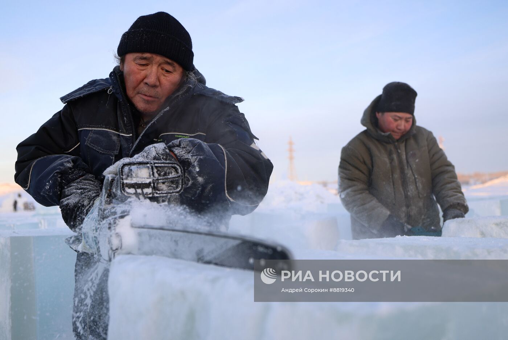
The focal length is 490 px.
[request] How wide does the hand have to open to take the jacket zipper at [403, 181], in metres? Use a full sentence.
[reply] To fit around the jacket zipper at [403, 181], the fingers should spread 0.02 m.
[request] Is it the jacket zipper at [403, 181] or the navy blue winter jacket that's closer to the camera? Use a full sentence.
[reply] Looking at the jacket zipper at [403, 181] and the navy blue winter jacket, the camera sits closer to the navy blue winter jacket.
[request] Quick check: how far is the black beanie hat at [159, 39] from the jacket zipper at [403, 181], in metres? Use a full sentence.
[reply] Measured point to point, the black beanie hat at [159, 39] and the jacket zipper at [403, 181] are 1.46 m apart.
